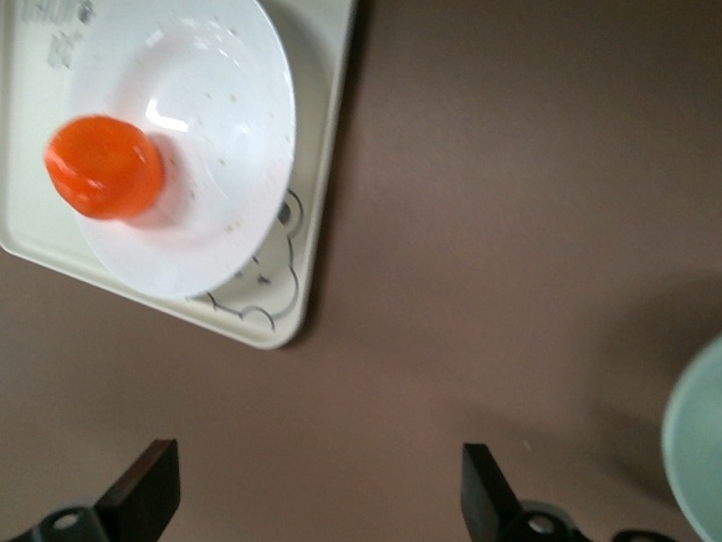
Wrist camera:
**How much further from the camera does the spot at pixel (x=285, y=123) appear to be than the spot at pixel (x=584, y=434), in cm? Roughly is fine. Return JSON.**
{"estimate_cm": 4}

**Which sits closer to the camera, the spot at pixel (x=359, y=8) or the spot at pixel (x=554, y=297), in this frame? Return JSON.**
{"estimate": "spot at pixel (x=554, y=297)"}

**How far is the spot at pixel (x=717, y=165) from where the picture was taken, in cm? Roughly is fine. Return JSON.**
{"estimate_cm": 22}

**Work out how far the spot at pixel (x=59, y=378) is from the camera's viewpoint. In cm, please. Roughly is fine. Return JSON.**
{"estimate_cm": 47}

